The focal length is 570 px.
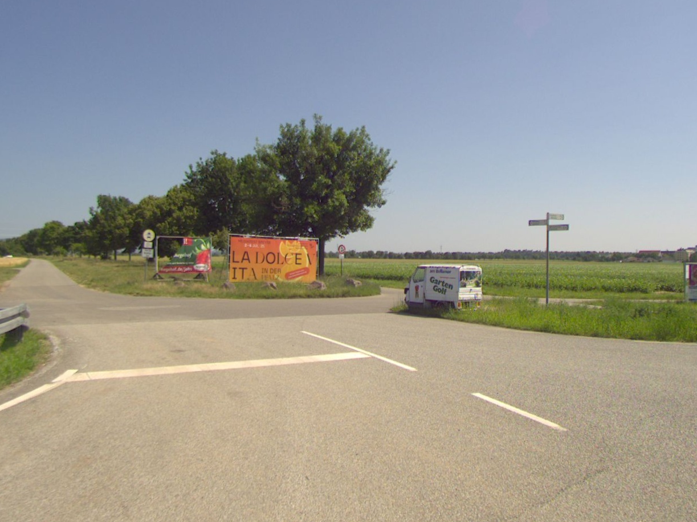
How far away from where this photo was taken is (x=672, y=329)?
475 inches

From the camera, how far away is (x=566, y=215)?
20.6 meters

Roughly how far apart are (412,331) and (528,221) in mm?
10179

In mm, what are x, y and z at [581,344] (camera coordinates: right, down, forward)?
(4457, 1542, 10784)

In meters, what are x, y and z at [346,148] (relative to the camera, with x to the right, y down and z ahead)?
(-0.17, -7.59, 39.68)

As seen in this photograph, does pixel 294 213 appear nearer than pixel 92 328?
No

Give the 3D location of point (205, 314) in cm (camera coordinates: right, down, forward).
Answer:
(-410, 148, 1623)

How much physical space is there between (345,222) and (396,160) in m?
5.89

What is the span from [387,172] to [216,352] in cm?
3154

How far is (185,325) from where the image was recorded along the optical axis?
42.8 feet

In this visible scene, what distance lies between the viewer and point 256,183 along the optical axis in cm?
3729

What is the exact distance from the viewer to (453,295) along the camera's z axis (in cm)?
1652

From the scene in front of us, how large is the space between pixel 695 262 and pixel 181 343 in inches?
841

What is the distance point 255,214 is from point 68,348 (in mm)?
30907

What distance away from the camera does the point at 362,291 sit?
31.1m

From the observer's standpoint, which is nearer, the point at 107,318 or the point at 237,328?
the point at 237,328

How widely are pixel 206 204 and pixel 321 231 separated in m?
25.1

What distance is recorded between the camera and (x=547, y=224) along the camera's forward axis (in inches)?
792

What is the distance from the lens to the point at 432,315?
16.7m

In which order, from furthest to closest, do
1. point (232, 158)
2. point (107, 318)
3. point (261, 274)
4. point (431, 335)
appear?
point (232, 158) > point (261, 274) > point (107, 318) > point (431, 335)

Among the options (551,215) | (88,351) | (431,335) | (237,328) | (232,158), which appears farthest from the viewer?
(232,158)

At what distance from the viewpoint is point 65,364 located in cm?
793

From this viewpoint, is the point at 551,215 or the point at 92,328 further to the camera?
the point at 551,215
